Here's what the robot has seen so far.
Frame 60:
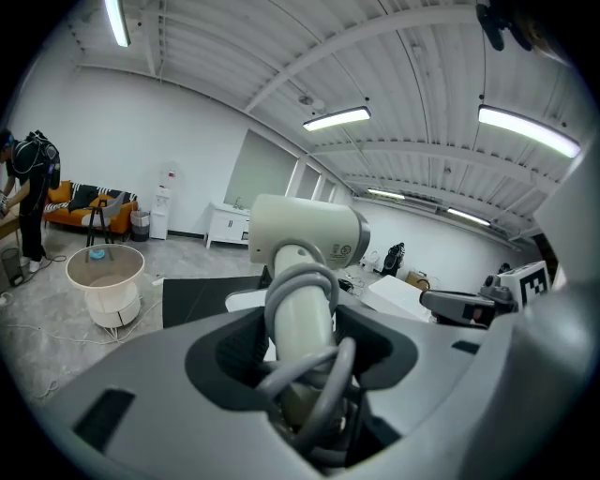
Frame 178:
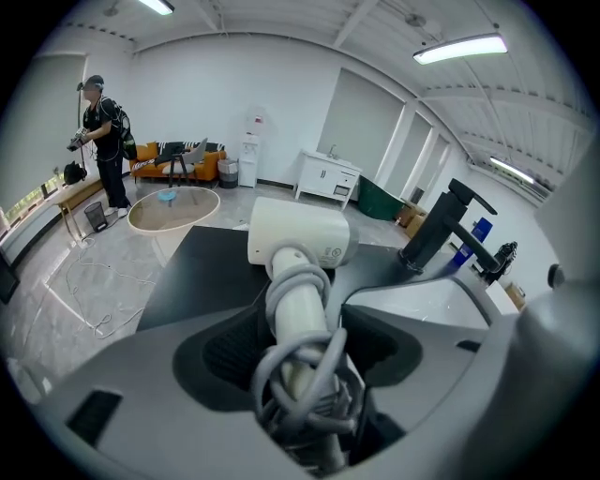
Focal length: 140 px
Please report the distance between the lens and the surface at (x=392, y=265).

around 0.22 m

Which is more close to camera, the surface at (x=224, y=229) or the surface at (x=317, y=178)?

the surface at (x=224, y=229)

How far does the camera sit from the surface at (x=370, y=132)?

around 2.16 m

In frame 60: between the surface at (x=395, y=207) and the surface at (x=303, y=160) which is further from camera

the surface at (x=395, y=207)

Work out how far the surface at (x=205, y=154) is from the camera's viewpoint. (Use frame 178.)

around 1.56 m

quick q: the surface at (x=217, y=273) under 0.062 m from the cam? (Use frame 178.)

nope

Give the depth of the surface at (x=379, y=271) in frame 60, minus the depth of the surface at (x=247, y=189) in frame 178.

2.40 m

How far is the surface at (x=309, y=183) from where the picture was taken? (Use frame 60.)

around 3.96 m

